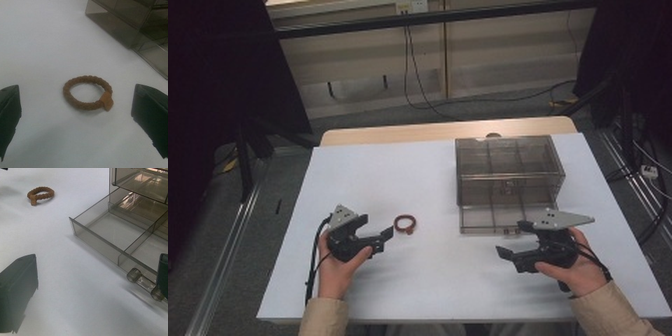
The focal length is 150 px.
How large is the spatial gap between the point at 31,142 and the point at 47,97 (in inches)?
2.02

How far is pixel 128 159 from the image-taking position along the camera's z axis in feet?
0.466

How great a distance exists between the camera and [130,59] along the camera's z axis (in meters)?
0.255

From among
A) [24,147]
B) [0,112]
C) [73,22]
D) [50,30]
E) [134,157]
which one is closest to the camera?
[0,112]

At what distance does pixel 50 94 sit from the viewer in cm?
16.5

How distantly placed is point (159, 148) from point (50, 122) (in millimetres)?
94

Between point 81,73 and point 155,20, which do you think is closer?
point 81,73

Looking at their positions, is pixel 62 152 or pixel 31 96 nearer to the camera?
pixel 62 152

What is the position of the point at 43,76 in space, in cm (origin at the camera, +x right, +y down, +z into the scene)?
(-4.9, -1.0, 18.1)

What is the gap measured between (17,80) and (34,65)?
33 millimetres

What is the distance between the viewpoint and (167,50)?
306 millimetres

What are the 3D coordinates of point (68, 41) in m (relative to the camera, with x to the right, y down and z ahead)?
(-0.026, -0.070, 0.246)

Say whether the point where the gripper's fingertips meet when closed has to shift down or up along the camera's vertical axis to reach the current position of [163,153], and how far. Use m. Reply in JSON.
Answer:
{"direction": "down", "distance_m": 0.025}

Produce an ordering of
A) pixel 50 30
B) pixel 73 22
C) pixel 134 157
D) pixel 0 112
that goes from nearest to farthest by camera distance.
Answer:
pixel 0 112
pixel 134 157
pixel 50 30
pixel 73 22

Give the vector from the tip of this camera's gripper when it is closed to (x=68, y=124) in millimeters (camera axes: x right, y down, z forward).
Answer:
(-8, 32, 34)

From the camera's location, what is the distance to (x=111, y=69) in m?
0.224

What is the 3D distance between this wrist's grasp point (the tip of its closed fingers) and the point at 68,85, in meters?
0.060

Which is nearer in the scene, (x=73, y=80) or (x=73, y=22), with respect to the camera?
(x=73, y=80)

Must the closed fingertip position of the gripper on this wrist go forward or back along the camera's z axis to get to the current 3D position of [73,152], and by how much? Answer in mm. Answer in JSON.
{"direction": "forward", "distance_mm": 18}

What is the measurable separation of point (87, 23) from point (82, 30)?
0.034m

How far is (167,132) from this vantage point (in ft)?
0.243

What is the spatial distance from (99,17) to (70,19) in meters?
0.056

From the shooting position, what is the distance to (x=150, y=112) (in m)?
0.084

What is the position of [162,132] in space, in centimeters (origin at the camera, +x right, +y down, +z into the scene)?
(3.6, 2.2, 7.7)

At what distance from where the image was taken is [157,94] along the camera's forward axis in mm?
87

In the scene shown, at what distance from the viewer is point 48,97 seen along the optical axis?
162 millimetres

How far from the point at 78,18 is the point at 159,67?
0.176m
